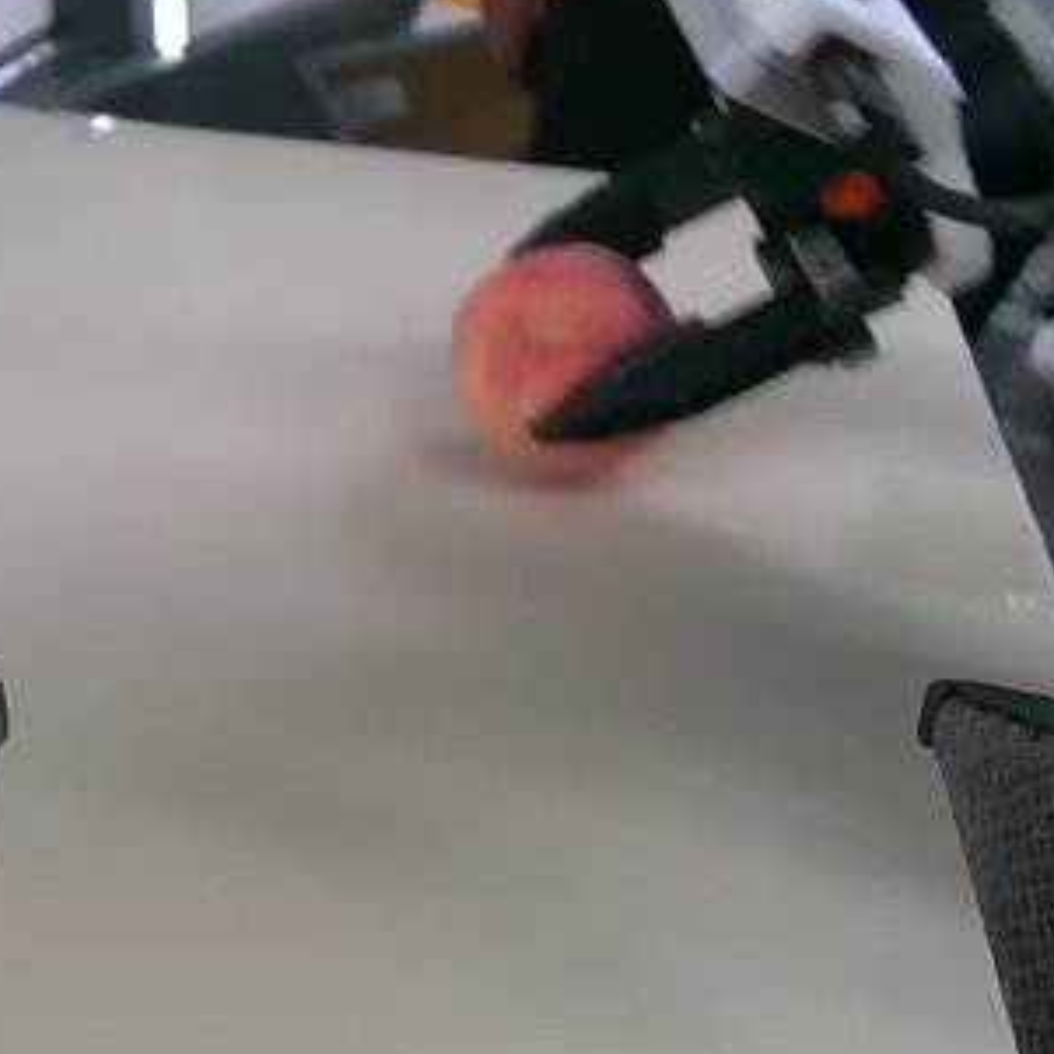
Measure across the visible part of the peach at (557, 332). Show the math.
Physical size ≈ 5.9 cm
Edge pixels: (525, 469), (578, 248)
Size in the image = √((578 - 525)² + (469 - 248)²) = 227 px
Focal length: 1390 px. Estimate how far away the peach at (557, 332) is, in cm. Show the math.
Depth = focal length × physical size / size in the image = 1390 × 5.9 / 227 = 36.1 cm
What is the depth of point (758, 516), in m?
0.377
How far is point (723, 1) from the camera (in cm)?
30.3
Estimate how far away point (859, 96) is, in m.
0.292
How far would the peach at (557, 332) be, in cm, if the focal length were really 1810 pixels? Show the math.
Depth = focal length × physical size / size in the image = 1810 × 5.9 / 227 = 47.0 cm
